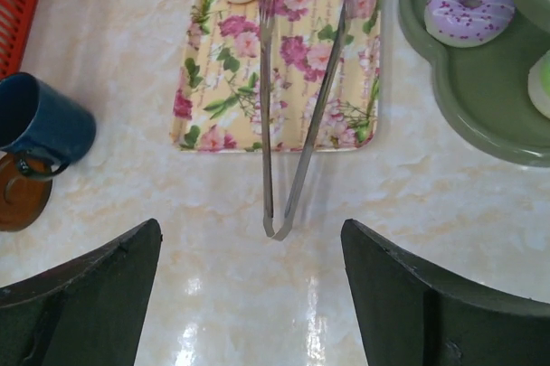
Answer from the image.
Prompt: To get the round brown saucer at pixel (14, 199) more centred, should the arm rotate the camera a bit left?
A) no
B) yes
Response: B

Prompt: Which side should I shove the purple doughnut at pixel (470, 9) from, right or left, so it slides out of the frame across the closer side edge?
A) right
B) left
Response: B

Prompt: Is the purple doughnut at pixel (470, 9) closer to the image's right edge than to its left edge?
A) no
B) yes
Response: B

